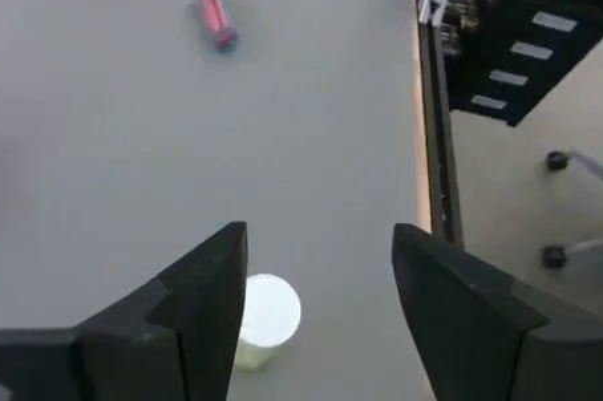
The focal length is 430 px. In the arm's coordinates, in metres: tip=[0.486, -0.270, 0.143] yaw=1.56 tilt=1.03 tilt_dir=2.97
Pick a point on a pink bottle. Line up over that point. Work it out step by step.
Pink bottle: pixel (213, 13)
Going straight down, the gripper lands at: (278, 304)
Offset right in the picture ≈ -0.038 m
Offset up in the picture ≈ 0.199 m
Picture right, in the arm's axes = (cos(yaw), sin(yaw)) = (cos(1.56), sin(1.56)) = (0.011, 1.000)
Picture up, in the arm's axes = (-sin(yaw), cos(yaw)) = (-1.000, 0.011)
Move = offset right · picture right + offset up · picture up = -0.038 · (0.011, 1.000) + 0.199 · (-1.000, 0.011) = (-0.199, -0.036) m
Goal = tip + move = (0.486, -0.270) + (-0.199, -0.036) = (0.287, -0.306) m
Distance to move = √((-0.199)² + (-0.036)²) = 0.202 m
Lined up before the move (within 0.02 m)? 0.202 ≥ 0.02, so no
